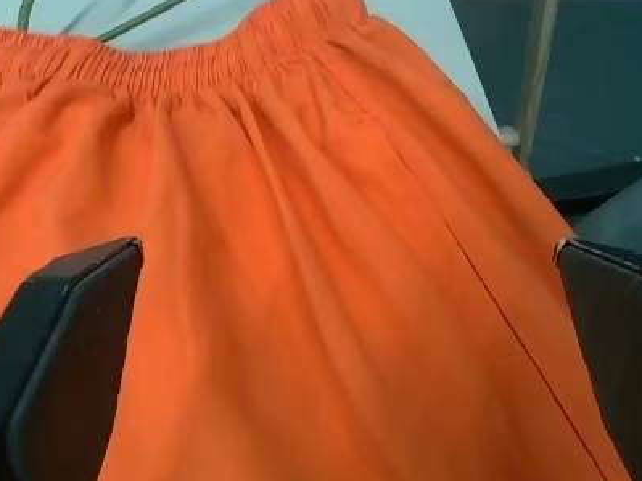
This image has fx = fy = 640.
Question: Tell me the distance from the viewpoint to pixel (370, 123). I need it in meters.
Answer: 0.215 m

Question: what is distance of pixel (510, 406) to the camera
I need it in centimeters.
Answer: 16.6 cm

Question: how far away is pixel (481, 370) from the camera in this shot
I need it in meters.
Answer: 0.171 m

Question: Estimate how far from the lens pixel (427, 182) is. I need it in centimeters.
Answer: 19.9 cm

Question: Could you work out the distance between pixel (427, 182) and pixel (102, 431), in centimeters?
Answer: 13.8 cm

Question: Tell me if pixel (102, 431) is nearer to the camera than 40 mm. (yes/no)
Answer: no

